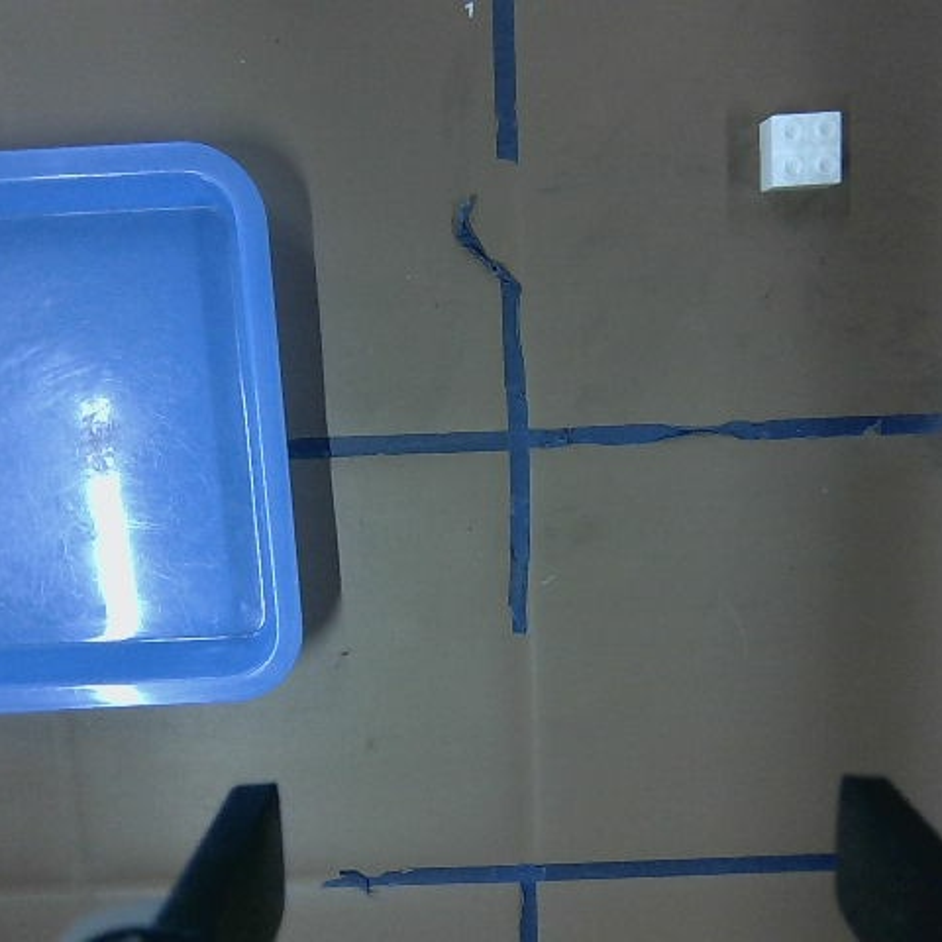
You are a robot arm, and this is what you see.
Up or down, in the image from the gripper's camera, to point the fingers at the tray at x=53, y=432?

up

Is the tray further left than the gripper is?

yes

How far ahead of the fingertips, along the approach axis, is the tray (cm)?

approx. 30.4cm

